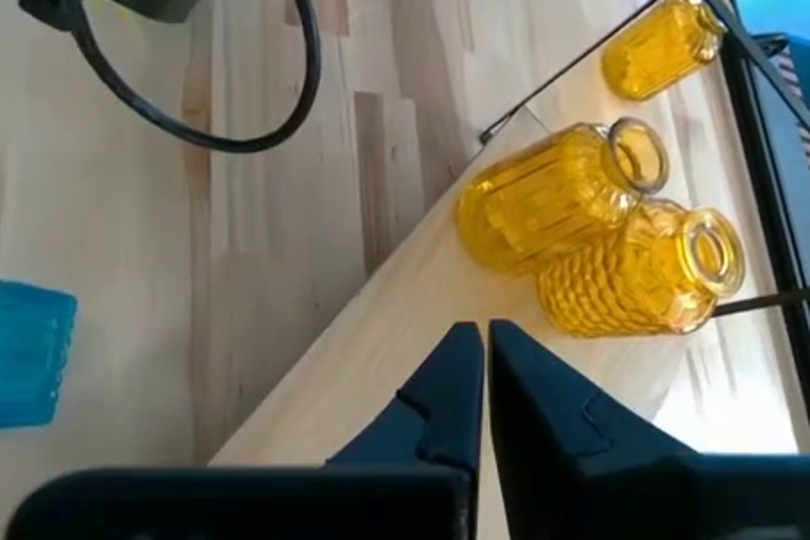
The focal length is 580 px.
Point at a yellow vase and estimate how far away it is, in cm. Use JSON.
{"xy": [555, 197], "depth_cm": 27.3}
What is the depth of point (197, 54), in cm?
33.6
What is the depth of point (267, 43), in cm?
35.9
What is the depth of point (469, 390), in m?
0.07
